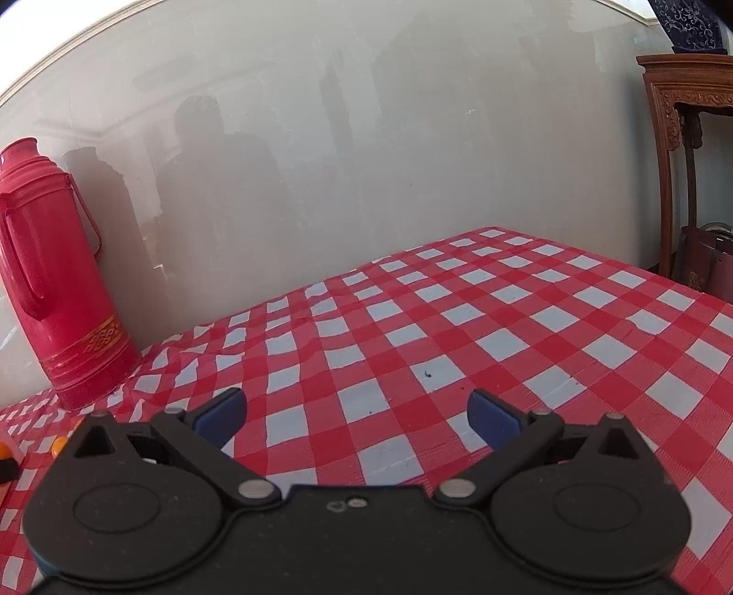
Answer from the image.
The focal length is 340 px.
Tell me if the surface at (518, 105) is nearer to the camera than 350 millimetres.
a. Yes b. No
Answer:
b
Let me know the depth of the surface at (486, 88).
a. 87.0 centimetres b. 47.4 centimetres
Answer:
b
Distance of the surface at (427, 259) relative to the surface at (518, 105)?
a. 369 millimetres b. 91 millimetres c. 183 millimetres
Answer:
a
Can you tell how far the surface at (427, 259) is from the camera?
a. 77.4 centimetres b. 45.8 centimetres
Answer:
b
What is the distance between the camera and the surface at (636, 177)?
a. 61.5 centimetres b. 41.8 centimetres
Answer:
a
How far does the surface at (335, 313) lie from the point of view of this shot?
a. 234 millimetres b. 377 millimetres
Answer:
b
